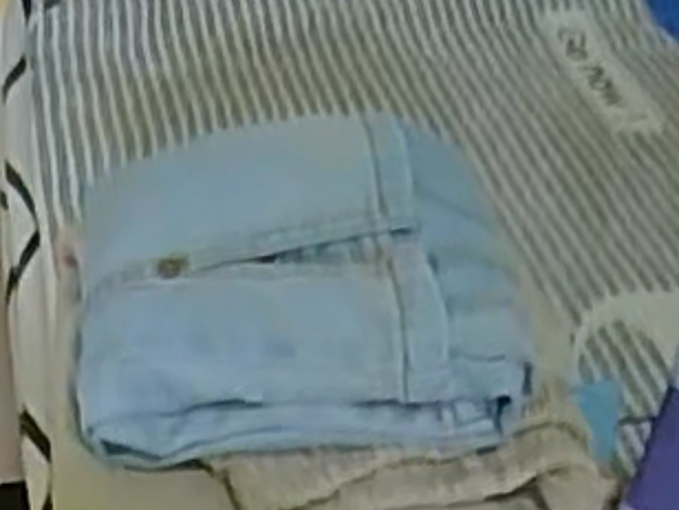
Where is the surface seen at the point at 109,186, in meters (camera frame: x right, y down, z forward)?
(-0.090, -0.027, 0.559)

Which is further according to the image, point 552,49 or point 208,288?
point 552,49

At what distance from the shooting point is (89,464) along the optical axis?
1.589 ft

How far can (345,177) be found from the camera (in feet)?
1.72

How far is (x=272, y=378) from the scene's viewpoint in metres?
0.48

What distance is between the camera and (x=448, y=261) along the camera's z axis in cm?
51.5

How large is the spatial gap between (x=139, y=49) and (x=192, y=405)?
0.33 metres

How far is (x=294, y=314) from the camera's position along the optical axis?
48.2 centimetres

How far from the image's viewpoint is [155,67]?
2.482ft

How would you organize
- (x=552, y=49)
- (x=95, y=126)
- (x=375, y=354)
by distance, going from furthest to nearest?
(x=552, y=49) → (x=95, y=126) → (x=375, y=354)

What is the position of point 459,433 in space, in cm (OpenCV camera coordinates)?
(4.1, 6.1, 48.9)

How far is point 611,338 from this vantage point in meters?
0.61

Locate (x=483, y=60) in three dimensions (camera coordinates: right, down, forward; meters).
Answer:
(0.076, -0.103, 0.769)

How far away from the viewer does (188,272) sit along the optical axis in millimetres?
502

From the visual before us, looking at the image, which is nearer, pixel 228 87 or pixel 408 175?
pixel 408 175

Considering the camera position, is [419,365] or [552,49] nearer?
[419,365]

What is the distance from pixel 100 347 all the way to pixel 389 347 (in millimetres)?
99

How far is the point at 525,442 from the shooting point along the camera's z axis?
49.7 centimetres

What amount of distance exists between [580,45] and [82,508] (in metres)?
0.44

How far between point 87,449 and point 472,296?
0.14 metres

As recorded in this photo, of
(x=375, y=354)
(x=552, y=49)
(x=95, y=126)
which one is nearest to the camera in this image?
(x=375, y=354)

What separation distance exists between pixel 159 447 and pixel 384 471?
0.08m

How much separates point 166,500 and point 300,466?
0.157 feet
